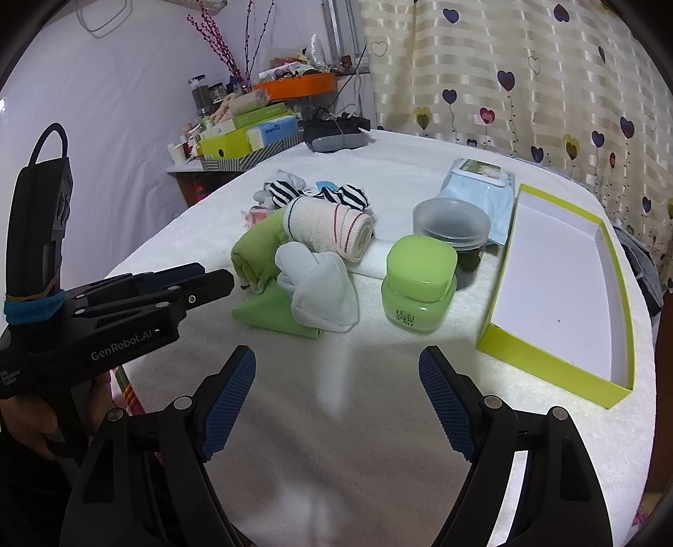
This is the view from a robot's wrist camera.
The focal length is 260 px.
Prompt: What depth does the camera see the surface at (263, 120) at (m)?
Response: 0.619 m.

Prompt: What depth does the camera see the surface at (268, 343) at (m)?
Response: 0.206 m.

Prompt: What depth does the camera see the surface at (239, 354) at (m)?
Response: 0.096 m.

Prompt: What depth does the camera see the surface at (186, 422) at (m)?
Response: 0.062 m.

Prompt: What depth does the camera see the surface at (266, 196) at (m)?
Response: 0.335 m.

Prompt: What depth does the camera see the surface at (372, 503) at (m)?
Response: 0.110 m.

